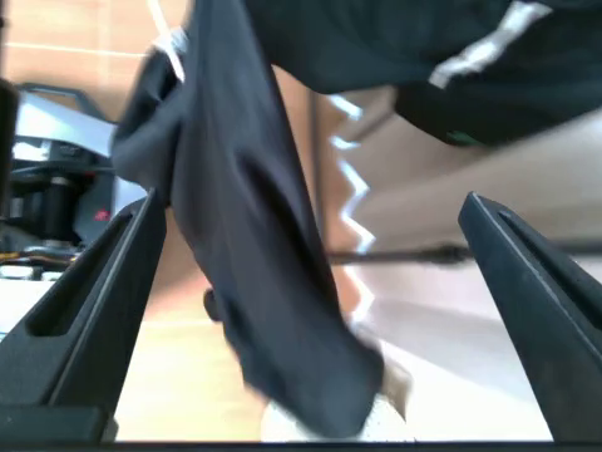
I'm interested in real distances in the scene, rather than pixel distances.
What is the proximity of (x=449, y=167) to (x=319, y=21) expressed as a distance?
436 millimetres

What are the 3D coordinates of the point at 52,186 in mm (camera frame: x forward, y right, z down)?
(957, -606, -96)

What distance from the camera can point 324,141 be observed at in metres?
1.381

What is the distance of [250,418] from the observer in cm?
126.1

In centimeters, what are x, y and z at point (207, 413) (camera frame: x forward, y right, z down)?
(123.3, -28.8, 57.8)

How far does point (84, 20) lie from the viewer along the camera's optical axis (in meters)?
1.108

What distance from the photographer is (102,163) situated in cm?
95.9

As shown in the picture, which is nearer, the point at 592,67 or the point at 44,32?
the point at 592,67

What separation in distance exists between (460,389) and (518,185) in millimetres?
428

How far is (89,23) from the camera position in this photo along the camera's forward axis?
1.112 meters

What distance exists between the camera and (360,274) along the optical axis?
1381 mm

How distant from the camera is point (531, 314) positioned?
0.111m

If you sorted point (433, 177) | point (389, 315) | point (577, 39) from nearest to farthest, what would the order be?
point (577, 39) → point (433, 177) → point (389, 315)

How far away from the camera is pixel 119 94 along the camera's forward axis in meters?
1.134

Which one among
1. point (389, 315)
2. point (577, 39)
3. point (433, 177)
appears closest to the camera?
point (577, 39)

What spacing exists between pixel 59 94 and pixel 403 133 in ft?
2.824

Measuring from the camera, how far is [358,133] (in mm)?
1347

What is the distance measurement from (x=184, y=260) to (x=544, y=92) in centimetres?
101.2

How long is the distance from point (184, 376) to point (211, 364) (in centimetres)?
8.5

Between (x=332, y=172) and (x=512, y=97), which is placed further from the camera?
(x=332, y=172)

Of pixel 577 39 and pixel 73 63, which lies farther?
pixel 73 63

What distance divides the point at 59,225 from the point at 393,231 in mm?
898

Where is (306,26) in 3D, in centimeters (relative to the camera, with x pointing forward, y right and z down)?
(63.6, 0.9, -31.3)
